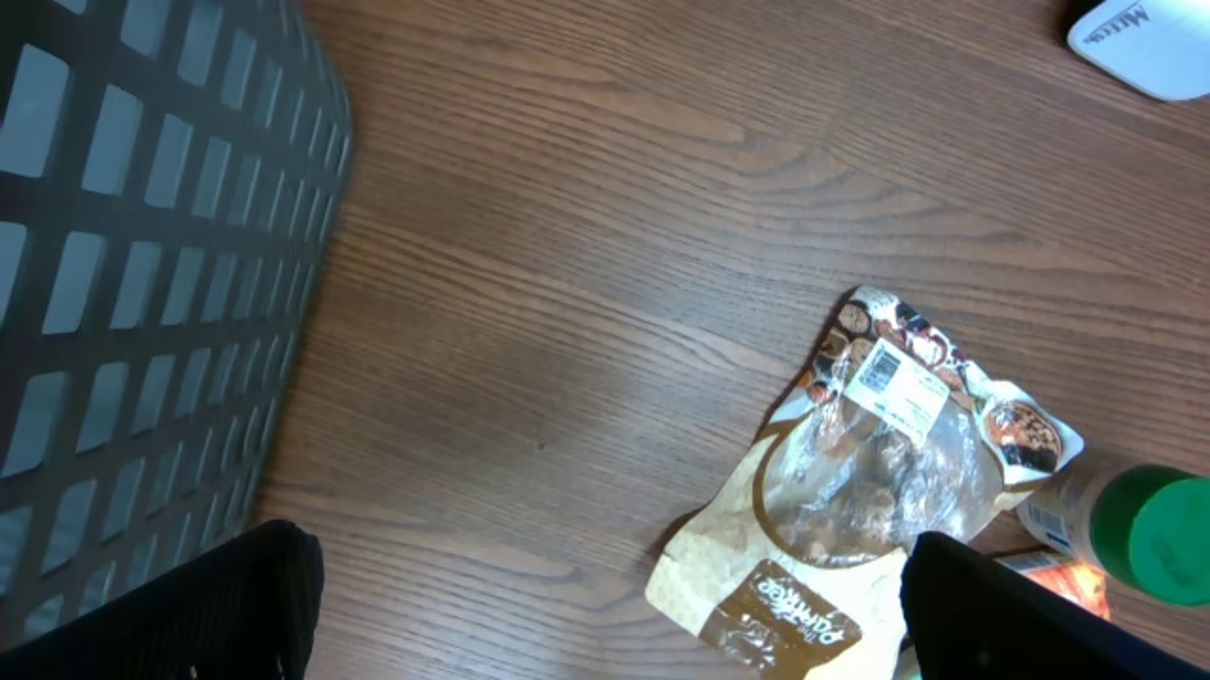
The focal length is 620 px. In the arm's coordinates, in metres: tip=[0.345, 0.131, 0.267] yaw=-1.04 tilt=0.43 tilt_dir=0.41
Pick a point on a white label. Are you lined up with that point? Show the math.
White label: at (897, 390)
Where the gripper would land: (580, 384)
Gap right in the picture ≈ 0.179 m
Gap up in the picture ≈ 0.001 m
Picture right, in the arm's axes = (cos(yaw), sin(yaw)) = (cos(-1.04), sin(-1.04)) = (0.506, -0.862)
Picture up, in the arm's axes = (-sin(yaw), cos(yaw)) = (0.862, 0.506)
Move = gap right × picture right + gap up × picture up = 0.179 × (0.506, -0.862) + 0.001 × (0.862, 0.506) = (0.091, -0.154) m
New position = tip + move = (0.345, 0.131) + (0.091, -0.154) = (0.436, -0.023) m
Length of the move = √(0.091² + (-0.154)²) = 0.179 m
Lined up (within 0.02 m)? 0.179 ≥ 0.02, so no
